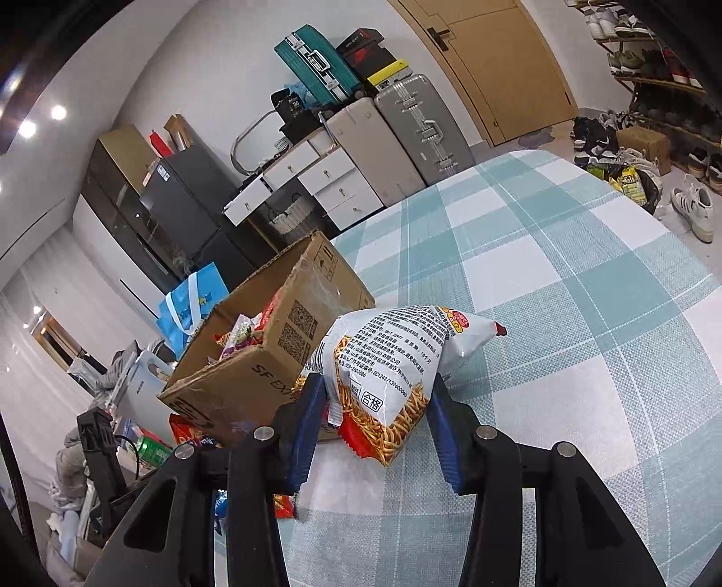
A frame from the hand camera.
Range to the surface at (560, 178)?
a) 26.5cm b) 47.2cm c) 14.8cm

a) 26.5cm

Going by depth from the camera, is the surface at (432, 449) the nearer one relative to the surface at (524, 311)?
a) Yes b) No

a) Yes

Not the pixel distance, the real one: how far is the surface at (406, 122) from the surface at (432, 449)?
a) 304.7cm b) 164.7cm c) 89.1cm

b) 164.7cm

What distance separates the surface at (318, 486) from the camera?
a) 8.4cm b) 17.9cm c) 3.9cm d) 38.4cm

b) 17.9cm

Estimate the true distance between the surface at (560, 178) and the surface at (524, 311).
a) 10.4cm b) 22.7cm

b) 22.7cm

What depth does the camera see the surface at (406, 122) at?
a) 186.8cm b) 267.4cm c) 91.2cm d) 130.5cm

d) 130.5cm

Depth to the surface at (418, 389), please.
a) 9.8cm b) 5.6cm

a) 9.8cm

